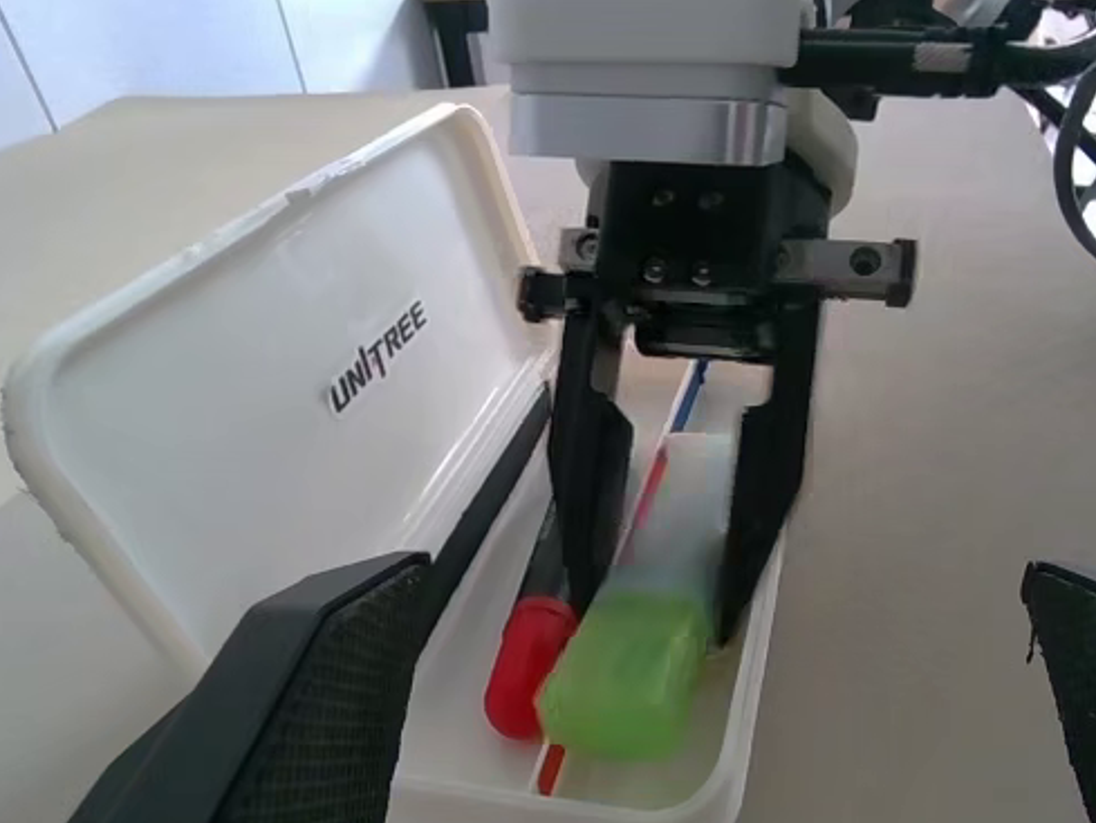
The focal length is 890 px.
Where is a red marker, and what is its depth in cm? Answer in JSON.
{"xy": [527, 660], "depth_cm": 19.0}
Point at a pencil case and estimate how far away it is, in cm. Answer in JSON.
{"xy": [245, 393], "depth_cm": 17.7}
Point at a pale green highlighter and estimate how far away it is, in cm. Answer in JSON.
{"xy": [621, 673], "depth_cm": 17.8}
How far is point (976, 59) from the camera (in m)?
0.148
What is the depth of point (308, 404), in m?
0.195
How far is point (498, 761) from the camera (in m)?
0.185
